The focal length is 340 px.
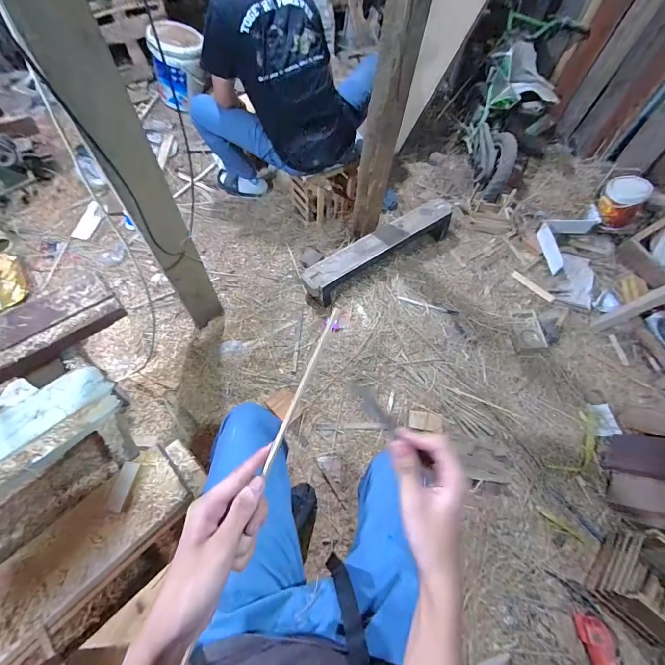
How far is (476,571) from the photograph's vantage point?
1.011 m

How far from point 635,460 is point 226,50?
1.989m

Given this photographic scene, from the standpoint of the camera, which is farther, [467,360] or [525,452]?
[467,360]

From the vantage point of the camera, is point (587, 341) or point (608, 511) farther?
point (587, 341)

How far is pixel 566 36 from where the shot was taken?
184.9cm

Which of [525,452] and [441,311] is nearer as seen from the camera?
[525,452]

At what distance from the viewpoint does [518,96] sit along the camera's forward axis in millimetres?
1634

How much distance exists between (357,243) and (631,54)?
168.7 centimetres

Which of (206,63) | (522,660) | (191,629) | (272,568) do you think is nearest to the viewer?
(191,629)

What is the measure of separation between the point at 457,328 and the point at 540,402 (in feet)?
1.390

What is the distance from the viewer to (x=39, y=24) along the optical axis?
0.529 meters

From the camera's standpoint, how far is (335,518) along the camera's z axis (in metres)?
1.067

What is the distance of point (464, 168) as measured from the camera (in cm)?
213.4

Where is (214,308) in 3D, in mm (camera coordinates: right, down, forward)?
(-464, -95, 1338)

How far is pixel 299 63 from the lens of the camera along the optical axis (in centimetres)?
121.6

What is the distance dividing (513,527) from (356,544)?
775mm

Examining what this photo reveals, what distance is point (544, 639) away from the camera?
927 millimetres

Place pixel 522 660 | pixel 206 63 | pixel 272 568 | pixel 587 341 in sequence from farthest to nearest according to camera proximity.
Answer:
1. pixel 587 341
2. pixel 206 63
3. pixel 522 660
4. pixel 272 568

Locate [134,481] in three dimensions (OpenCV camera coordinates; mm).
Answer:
(-334, 252, 575)

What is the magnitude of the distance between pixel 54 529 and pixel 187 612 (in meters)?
0.443

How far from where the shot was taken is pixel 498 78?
1876 mm

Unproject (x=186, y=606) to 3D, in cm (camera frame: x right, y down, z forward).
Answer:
(-11.1, 20.8, 25.8)

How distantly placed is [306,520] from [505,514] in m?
0.637
